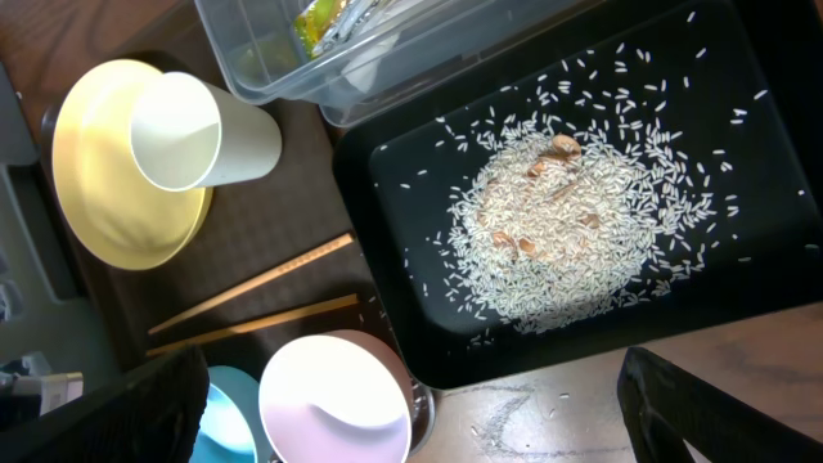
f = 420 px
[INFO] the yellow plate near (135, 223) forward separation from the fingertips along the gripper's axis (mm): 285
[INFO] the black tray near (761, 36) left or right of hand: right
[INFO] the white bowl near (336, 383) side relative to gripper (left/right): left
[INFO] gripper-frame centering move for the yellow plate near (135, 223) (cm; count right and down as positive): (-25.9, 8.6)
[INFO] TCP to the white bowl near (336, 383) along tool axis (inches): 7.3
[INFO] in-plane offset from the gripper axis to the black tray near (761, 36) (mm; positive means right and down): (198, -73)
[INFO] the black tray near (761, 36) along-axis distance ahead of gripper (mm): 186
